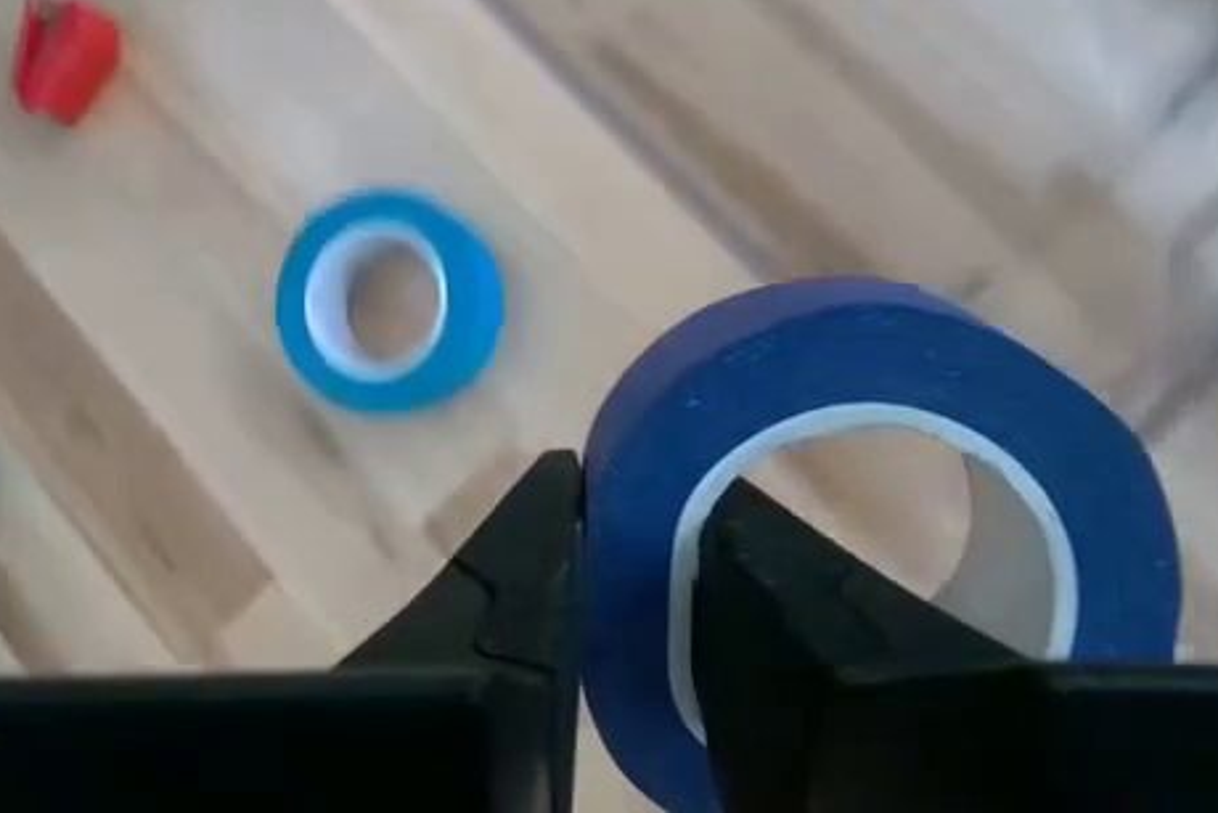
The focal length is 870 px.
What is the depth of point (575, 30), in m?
0.26
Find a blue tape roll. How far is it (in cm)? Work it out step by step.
Position in the image: (382, 218)
Opposite edges: (276, 301), (501, 301)
Apparent span = 501 − 276 = 225 px
True span ≈ 6.4 cm
Depth = focal length × true span / apparent span = 870 × 6.4 / 225 = 24.7 cm
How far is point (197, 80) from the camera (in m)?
0.28
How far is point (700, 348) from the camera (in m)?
0.09
